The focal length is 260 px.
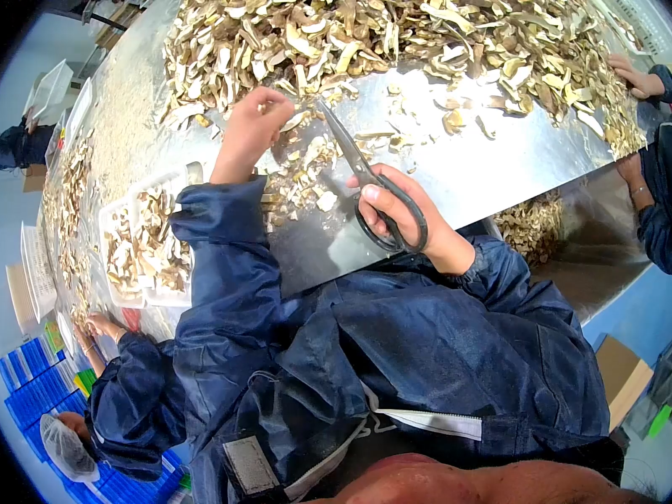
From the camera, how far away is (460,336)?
18.6 centimetres

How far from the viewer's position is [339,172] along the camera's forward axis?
354mm

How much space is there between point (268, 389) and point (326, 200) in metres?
0.25

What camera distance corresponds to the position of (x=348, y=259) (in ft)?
1.23

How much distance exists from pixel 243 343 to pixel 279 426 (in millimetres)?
138

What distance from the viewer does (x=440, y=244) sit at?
0.29 m

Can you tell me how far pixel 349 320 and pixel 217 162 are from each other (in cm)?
22.4

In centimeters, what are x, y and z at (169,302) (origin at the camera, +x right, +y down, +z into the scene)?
(-36.2, 10.6, 46.7)

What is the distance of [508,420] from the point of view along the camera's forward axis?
4.19 inches

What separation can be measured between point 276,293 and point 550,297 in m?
0.38

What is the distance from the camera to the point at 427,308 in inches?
8.46

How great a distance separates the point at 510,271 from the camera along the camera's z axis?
0.30 meters

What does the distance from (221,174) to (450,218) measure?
30.0 cm

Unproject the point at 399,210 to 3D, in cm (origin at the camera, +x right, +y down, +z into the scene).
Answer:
(6.7, -4.4, 26.6)

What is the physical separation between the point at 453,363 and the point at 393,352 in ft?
0.16

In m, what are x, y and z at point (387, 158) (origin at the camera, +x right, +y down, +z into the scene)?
(0.069, -0.130, 0.337)

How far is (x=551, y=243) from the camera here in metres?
0.73

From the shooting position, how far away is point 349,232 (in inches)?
14.43
